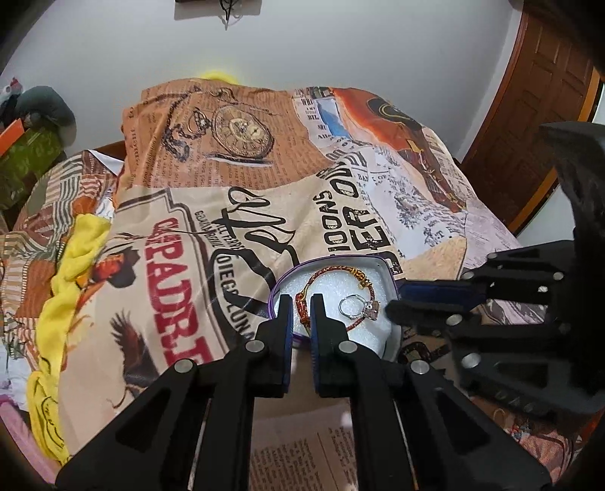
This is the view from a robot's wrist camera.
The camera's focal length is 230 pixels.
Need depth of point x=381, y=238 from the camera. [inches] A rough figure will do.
9
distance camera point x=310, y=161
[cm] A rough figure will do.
41
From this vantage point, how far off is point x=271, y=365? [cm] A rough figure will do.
7
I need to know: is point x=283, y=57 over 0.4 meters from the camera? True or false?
true
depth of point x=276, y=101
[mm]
520
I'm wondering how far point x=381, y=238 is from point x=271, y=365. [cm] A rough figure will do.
19
